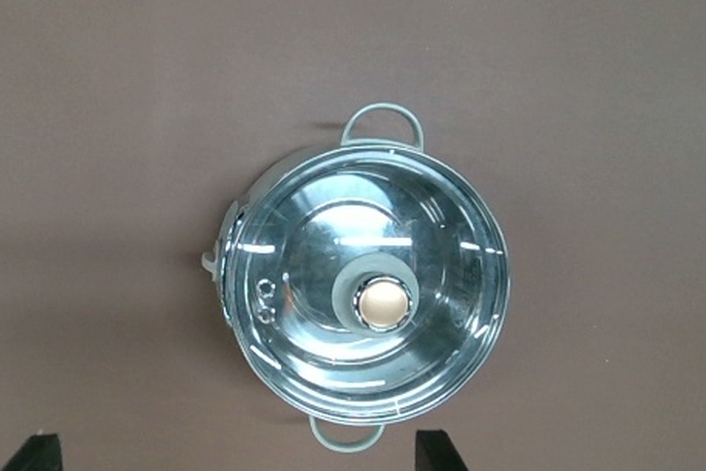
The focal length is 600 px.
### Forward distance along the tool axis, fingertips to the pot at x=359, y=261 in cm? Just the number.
31.0

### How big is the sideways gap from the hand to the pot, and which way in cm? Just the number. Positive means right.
7.7

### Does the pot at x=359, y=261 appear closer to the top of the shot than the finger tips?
yes

